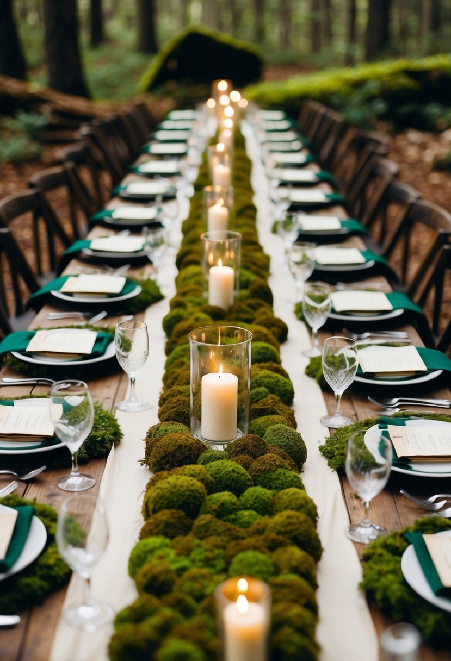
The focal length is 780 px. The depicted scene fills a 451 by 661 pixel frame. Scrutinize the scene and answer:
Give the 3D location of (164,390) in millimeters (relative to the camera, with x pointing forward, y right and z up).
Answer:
(2068, -161, -159)

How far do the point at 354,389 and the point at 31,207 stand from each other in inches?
91.8

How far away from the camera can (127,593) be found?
136 cm

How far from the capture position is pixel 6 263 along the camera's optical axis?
6.41m

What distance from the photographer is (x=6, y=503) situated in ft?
5.05

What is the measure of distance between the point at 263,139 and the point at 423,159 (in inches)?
179

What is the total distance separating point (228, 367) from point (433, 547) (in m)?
0.59

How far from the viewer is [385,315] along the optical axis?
2.61 m

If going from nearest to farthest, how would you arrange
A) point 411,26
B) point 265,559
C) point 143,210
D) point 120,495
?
point 265,559 → point 120,495 → point 143,210 → point 411,26

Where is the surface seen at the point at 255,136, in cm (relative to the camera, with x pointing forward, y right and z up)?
(698, 27, 173)

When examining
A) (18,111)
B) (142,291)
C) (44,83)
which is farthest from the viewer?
(44,83)

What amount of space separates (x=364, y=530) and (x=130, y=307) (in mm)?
1476

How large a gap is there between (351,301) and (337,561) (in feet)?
4.46

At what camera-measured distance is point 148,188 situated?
4430 mm

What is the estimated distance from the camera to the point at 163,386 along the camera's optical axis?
2143mm

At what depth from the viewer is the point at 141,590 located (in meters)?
1.23

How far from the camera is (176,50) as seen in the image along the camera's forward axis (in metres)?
12.3

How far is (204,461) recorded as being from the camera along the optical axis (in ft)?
5.18

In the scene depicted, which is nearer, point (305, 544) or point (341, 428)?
point (305, 544)

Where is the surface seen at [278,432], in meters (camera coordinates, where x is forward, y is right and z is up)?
(1.71, 0.12, -0.22)

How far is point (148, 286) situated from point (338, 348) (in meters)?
1.20

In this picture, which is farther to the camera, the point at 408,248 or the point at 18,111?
the point at 18,111

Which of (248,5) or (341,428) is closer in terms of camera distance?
(341,428)
